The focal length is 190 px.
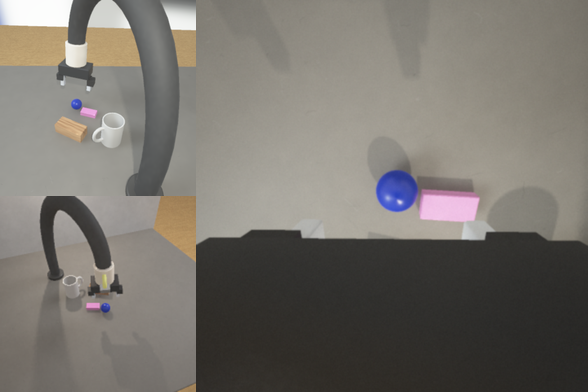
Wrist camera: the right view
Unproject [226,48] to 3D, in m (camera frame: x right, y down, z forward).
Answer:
(-0.153, -0.136, 0.171)

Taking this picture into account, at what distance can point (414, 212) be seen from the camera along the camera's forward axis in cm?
22.0

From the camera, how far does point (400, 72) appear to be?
6.71 inches

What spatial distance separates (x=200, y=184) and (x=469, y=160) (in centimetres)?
31.3

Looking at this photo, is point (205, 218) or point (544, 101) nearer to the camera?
point (544, 101)

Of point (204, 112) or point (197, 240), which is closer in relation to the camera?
point (204, 112)

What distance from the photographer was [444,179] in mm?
204

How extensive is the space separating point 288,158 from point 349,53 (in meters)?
0.122

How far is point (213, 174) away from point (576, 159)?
39.8 cm

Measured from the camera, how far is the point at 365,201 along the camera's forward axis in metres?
0.218

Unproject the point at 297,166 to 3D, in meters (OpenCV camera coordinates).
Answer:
(-0.106, -0.033, 0.207)

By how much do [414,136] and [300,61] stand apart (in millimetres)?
127

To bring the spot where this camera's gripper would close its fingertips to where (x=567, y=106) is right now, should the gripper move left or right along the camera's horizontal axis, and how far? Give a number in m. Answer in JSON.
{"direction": "right", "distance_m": 0.164}

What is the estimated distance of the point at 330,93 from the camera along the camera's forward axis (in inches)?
7.07

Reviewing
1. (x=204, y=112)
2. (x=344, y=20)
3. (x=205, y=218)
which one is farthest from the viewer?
(x=205, y=218)

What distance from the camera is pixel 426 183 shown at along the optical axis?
20.7 centimetres

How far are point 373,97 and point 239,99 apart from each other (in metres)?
0.135

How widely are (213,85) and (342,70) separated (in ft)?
0.424

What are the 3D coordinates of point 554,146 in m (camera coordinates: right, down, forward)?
(0.163, -0.050, 0.186)

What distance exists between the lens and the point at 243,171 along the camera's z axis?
0.697 ft

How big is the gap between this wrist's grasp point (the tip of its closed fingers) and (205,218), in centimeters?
27.1

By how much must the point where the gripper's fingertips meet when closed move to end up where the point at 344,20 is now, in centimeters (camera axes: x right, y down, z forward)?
(-4.1, -17.2, 4.4)

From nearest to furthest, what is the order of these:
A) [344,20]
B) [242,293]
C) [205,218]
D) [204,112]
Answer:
[242,293] → [344,20] → [204,112] → [205,218]

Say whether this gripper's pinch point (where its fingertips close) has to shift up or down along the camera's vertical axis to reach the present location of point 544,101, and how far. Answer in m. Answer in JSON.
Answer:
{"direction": "up", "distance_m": 0.110}

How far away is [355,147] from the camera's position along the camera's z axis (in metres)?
0.197

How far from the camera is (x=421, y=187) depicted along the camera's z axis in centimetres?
20.9
